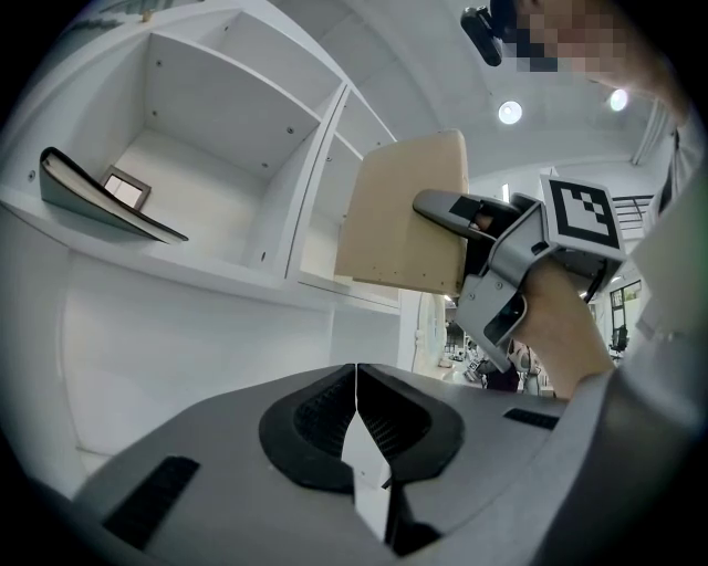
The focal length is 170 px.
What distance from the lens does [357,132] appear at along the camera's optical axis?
1.580 ft

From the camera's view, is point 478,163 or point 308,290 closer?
point 308,290

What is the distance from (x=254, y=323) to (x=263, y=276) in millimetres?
257

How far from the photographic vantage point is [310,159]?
220 mm

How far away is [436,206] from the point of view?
143 millimetres

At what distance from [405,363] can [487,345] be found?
0.965m

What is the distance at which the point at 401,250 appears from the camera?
179 mm

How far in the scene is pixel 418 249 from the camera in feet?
0.549

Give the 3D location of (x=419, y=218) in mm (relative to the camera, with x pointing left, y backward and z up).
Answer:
(-71, -170, 70)

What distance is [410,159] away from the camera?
0.604ft

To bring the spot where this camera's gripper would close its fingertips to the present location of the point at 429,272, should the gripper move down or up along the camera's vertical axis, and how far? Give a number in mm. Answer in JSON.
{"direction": "up", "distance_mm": 63}

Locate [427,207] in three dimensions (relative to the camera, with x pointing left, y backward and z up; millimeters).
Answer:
(-73, -152, 75)

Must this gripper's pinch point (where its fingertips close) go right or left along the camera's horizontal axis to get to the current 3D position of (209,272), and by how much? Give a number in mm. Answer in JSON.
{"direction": "left", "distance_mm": 143}

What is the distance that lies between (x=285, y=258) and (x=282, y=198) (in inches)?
4.64

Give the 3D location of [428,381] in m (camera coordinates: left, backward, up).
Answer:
(-0.039, -0.077, -0.053)

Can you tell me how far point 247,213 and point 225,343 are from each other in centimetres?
31.0

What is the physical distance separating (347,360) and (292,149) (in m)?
0.555

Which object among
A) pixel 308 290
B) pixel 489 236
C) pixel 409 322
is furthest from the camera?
pixel 409 322

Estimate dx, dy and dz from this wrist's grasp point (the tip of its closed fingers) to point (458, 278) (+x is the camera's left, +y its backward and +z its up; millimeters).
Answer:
(-88, -30, 57)

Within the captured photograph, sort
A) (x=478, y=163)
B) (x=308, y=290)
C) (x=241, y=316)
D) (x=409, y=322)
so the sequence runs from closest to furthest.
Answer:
(x=308, y=290) → (x=241, y=316) → (x=409, y=322) → (x=478, y=163)

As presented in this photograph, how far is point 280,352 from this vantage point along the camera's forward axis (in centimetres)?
39.2

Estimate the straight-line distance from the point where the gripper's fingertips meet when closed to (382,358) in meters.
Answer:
0.309

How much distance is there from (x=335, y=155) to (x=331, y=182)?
0.088m

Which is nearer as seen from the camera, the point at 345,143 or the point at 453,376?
the point at 345,143

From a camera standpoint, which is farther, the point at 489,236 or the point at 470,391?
the point at 489,236

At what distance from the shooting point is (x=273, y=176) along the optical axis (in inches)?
14.65

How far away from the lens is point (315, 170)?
227 millimetres
